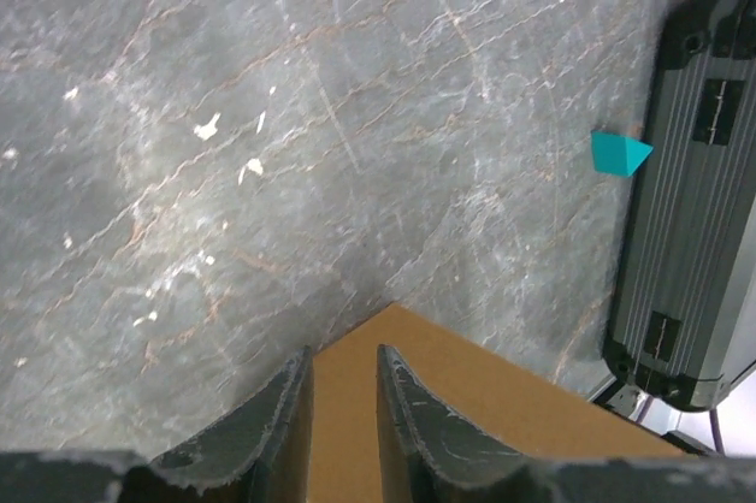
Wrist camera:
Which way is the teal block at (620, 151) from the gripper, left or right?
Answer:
right
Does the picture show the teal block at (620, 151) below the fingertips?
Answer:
no
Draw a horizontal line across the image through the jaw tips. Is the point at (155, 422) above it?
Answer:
no
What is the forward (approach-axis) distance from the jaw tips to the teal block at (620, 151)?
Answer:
roughly 21.9cm
